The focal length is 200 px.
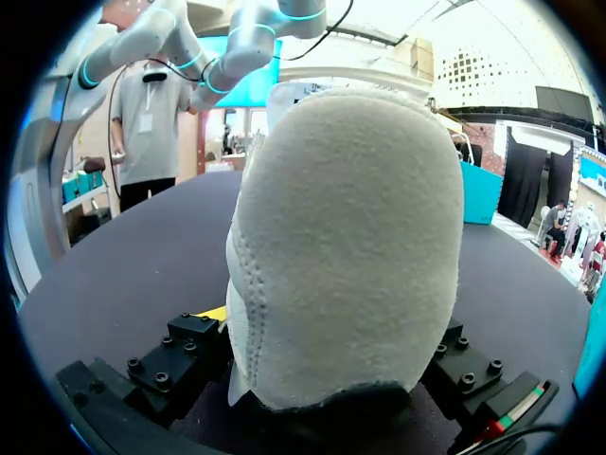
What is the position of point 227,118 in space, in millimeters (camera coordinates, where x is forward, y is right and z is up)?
(3586, -1967, 2558)

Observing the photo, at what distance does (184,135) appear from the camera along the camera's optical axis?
3.04m

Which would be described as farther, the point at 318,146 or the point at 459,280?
the point at 459,280

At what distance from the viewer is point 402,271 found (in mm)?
45

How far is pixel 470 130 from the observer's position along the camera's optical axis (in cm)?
433.2

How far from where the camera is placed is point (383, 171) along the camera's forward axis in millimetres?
44

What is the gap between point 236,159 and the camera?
2.27m

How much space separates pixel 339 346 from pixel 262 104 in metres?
1.57

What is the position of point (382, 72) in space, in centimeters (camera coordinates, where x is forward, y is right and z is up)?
(429.1, 196.7, 480.2)

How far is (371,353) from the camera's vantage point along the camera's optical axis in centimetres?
4.4

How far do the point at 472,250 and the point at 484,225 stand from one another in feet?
0.79

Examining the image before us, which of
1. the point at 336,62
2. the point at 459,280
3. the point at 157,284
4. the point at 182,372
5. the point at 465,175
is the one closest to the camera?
the point at 182,372

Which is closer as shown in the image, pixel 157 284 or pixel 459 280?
pixel 157 284

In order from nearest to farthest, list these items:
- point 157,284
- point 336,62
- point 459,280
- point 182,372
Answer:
point 182,372
point 157,284
point 459,280
point 336,62

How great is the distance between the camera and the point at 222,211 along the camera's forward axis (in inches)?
12.74

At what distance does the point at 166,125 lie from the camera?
0.69 m

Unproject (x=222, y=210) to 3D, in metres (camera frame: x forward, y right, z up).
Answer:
(0.327, -0.168, 0.040)

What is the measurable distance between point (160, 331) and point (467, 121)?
749.6cm

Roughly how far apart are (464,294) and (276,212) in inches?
8.18

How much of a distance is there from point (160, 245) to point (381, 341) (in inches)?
10.60

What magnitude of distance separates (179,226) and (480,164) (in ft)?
21.27

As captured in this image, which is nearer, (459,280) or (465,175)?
(459,280)

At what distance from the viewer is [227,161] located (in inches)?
89.78
